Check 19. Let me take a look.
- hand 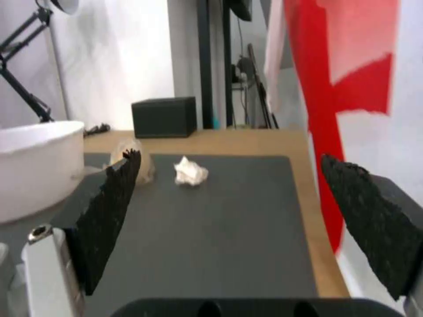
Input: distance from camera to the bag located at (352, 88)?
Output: From the look of it, the bag located at (352, 88) is 17.4 cm from the camera.
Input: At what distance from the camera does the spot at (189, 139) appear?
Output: The spot at (189, 139) has a depth from the camera of 71.8 cm.
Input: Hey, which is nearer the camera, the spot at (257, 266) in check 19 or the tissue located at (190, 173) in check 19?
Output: In the depth comparison of the spot at (257, 266) in check 19 and the tissue located at (190, 173) in check 19, the closer one is the spot at (257, 266) in check 19.
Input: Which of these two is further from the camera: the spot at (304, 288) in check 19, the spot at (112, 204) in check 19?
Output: As for the spot at (304, 288) in check 19 and the spot at (112, 204) in check 19, the farther away is the spot at (304, 288) in check 19.
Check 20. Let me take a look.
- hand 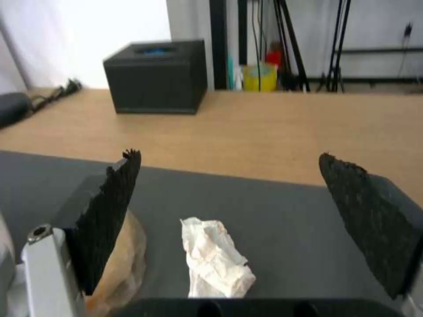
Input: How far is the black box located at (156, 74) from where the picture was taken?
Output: The black box located at (156, 74) is at a depth of 44.1 cm.
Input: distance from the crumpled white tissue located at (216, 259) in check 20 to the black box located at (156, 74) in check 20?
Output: The distance of the crumpled white tissue located at (216, 259) in check 20 from the black box located at (156, 74) in check 20 is about 32.8 cm.
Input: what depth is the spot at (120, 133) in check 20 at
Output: The camera is separated from the spot at (120, 133) in check 20 by 44.9 cm.
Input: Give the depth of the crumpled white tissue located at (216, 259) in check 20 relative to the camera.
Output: The crumpled white tissue located at (216, 259) in check 20 appears at a camera distance of 21.2 cm.
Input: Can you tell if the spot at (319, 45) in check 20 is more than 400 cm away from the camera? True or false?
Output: false
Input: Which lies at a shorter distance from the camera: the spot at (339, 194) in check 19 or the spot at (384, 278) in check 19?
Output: Of the spot at (339, 194) in check 19 and the spot at (384, 278) in check 19, the shallower in depth is the spot at (384, 278) in check 19.
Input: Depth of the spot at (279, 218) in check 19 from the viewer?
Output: In camera coordinates, the spot at (279, 218) in check 19 has a depth of 33.4 cm.
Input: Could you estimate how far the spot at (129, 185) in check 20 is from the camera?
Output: Seen from the camera, the spot at (129, 185) in check 20 lies at a depth of 11.3 cm.
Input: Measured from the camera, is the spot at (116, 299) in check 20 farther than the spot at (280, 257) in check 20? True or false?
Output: false
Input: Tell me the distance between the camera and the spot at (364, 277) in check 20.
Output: The distance between the lens and the spot at (364, 277) in check 20 is 22.1 cm.
